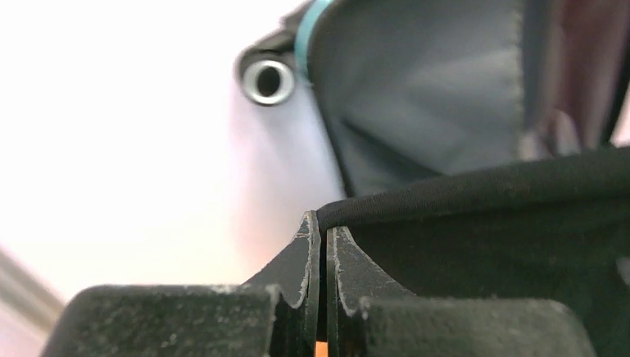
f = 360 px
| the point at (518, 115) depth (from camera) | 42cm. |
| viewer distance to the point at (88, 277) | 46cm. |
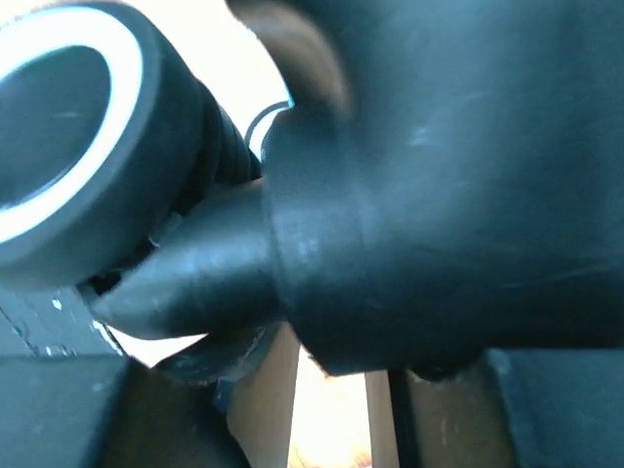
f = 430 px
| the point at (586, 398) depth (from camera) | 3cm. |
| viewer distance to the point at (288, 347) | 12cm. |
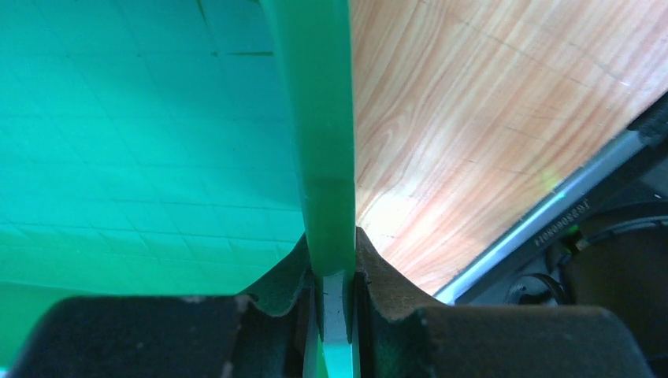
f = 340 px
| the point at (395, 265) depth (from camera) | 21cm. |
| viewer distance to the point at (245, 38) | 12cm. |
